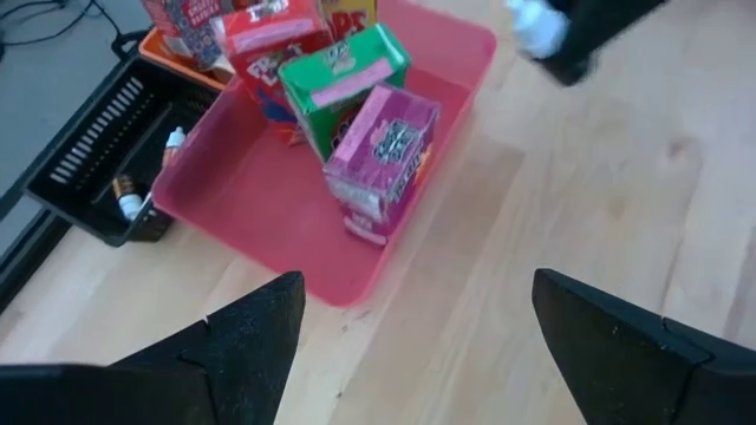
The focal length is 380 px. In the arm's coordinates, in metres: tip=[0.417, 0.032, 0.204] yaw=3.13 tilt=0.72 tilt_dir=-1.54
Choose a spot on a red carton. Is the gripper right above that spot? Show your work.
Red carton: pixel (272, 33)
Spot straight below the gripper: (405, 335)
Offset right in the picture ≈ -0.086 m
Offset up in the picture ≈ 0.181 m
Picture right, in the arm's axes = (cos(yaw), sin(yaw)) = (cos(3.13), sin(3.13)) = (-1.000, 0.012)
Picture up, in the arm's axes = (-sin(yaw), cos(yaw)) = (-0.012, -1.000)
Move = offset right · picture right + offset up · picture up = -0.086 · (-1.000, 0.012) + 0.181 · (-0.012, -1.000) = (0.084, -0.182) m
Goal = tip + move = (0.417, 0.032) + (0.084, -0.182) = (0.501, -0.150) m
Length of the move = √(0.084² + (-0.182)²) = 0.200 m
Lined up (within 0.02 m)? 0.200 ≥ 0.02, so no
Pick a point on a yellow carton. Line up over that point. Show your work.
Yellow carton: pixel (347, 19)
Spot straight below the gripper: (405, 335)
Offset right in the picture ≈ -0.043 m
Offset up in the picture ≈ 0.232 m
Picture right, in the arm's axes = (cos(yaw), sin(yaw)) = (cos(3.13), sin(3.13)) = (-1.000, 0.012)
Picture up, in the arm's axes = (-sin(yaw), cos(yaw)) = (-0.012, -1.000)
Move = offset right · picture right + offset up · picture up = -0.043 · (-1.000, 0.012) + 0.232 · (-0.012, -1.000) = (0.040, -0.233) m
Goal = tip + move = (0.417, 0.032) + (0.040, -0.233) = (0.457, -0.201) m
Length of the move = √(0.040² + (-0.233)²) = 0.236 m
Lined up before moving (within 0.02 m)? 0.236 ≥ 0.02, so no
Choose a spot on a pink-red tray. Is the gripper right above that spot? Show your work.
Pink-red tray: pixel (240, 187)
Spot straight below the gripper: (405, 335)
Offset right in the picture ≈ -0.152 m
Offset up in the picture ≈ 0.132 m
Picture right, in the arm's axes = (cos(yaw), sin(yaw)) = (cos(3.13), sin(3.13)) = (-1.000, 0.012)
Picture up, in the arm's axes = (-sin(yaw), cos(yaw)) = (-0.012, -1.000)
Move = offset right · picture right + offset up · picture up = -0.152 · (-1.000, 0.012) + 0.132 · (-0.012, -1.000) = (0.150, -0.134) m
Goal = tip + move = (0.417, 0.032) + (0.150, -0.134) = (0.567, -0.102) m
Length of the move = √(0.150² + (-0.134)²) = 0.201 m
Lined up (within 0.02 m)? 0.201 ≥ 0.02, so no
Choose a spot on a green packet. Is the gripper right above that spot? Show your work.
Green packet: pixel (328, 78)
Spot straight below the gripper: (405, 335)
Offset right in the picture ≈ -0.047 m
Offset up in the picture ≈ 0.145 m
Picture right, in the arm's axes = (cos(yaw), sin(yaw)) = (cos(3.13), sin(3.13)) = (-1.000, 0.012)
Picture up, in the arm's axes = (-sin(yaw), cos(yaw)) = (-0.012, -1.000)
Move = offset right · picture right + offset up · picture up = -0.047 · (-1.000, 0.012) + 0.145 · (-0.012, -1.000) = (0.045, -0.146) m
Goal = tip + move = (0.417, 0.032) + (0.045, -0.146) = (0.462, -0.114) m
Length of the move = √(0.045² + (-0.146)²) = 0.153 m
Lined up (within 0.02 m)? 0.153 ≥ 0.02, so no
